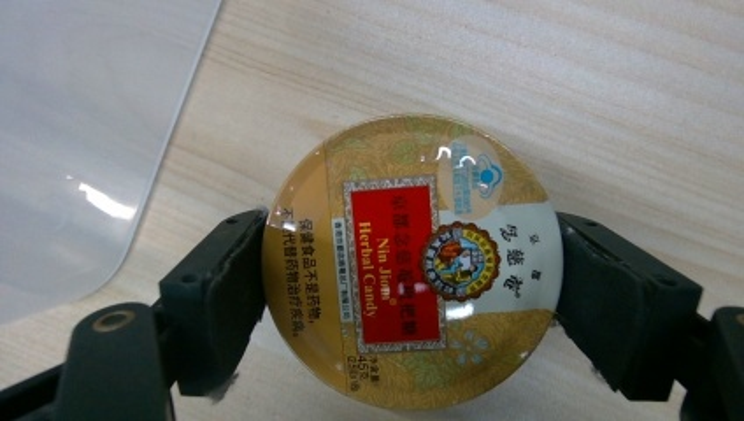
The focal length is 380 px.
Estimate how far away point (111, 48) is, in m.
0.119
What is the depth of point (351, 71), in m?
0.114
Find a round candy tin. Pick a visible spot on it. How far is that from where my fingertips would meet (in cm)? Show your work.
Where the fingertips would meet: pixel (401, 239), depth ≈ 11.2 cm
Round candy tin: pixel (414, 253), depth ≈ 7.6 cm
Ahead = object depth - fingertip depth = 7.6 - 11.2 = -3.6 cm
Right of the fingertips ≈ 0.0 cm
Down from the fingertips ≈ 0.0 cm
Total distance = √(ahead² + right² + down²) = √((-3.6)² + 0.0² + 0.0²) = 3.6 cm
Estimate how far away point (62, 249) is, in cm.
12.3
